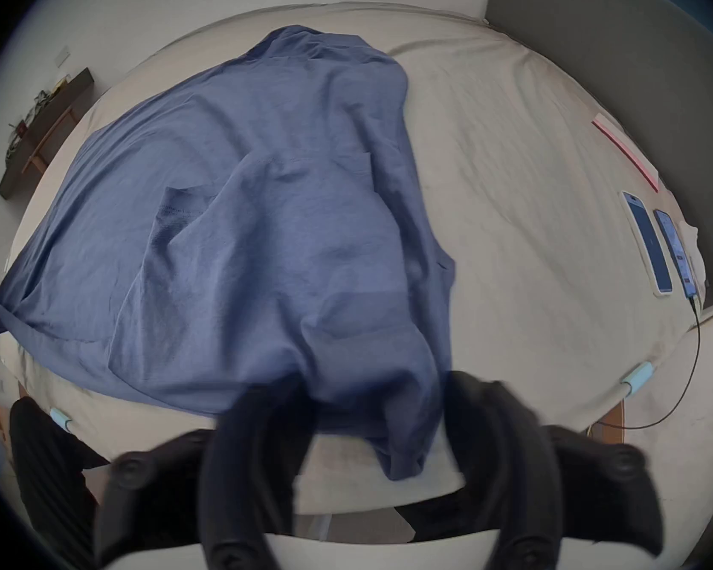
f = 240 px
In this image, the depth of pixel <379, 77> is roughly 218mm.
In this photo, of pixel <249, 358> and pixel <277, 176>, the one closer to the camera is pixel <249, 358>.
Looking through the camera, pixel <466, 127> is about 196mm away.
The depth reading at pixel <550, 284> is 138mm.
